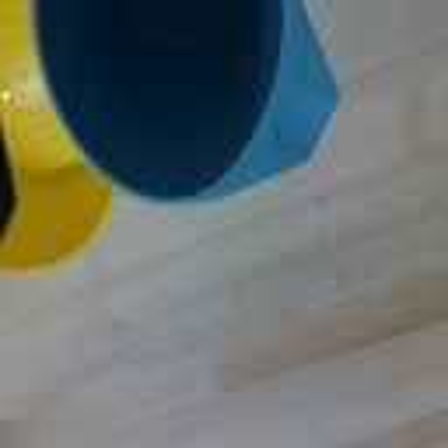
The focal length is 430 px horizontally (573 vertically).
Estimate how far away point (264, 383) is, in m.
0.33
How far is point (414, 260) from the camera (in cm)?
29.2
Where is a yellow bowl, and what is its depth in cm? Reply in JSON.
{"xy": [61, 204], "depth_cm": 24.1}
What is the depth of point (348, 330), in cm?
31.5
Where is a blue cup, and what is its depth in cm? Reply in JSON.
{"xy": [183, 103], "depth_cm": 19.6}
